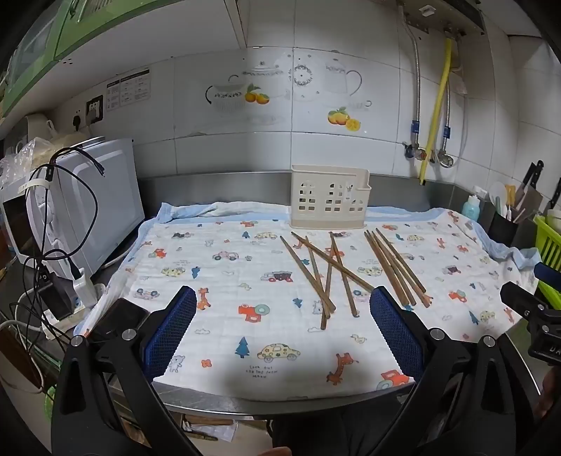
1. Please report the distance between the lens and the cartoon-printed cotton cloth at column 217, row 281. I need it in meters. Round it. Tell me briefly.
0.35 meters.
2. Is the point at column 311, row 323 farther from the camera than the point at column 176, row 276, or is it the other way around? Tell me briefly.
The point at column 176, row 276 sits farther back.
3. distance the cartoon-printed cotton cloth at column 217, row 281 and the point at column 164, row 282
I need it in meters. Round it. Tell me briefly.
~0.10 meters
4. With the point at column 201, row 382 as zero, what's the depth of the point at column 352, row 188? I need it in meters. Round it. Tell me briefly.
Roughly 0.29 meters farther from the camera.
5. Estimate depth: the point at column 164, row 282. I need it in meters. Round it. Tell me briefly.
Depth: 0.33 meters.
6. Am I right that the point at column 307, row 228 is closer to the camera than the point at column 234, row 287, or not? Answer yes or no.
No.
7. Measure the straight-line distance from the point at column 201, row 382 to the point at column 307, row 228. I need it in meters. Round it. Tell me briefly.
0.41 meters or so.
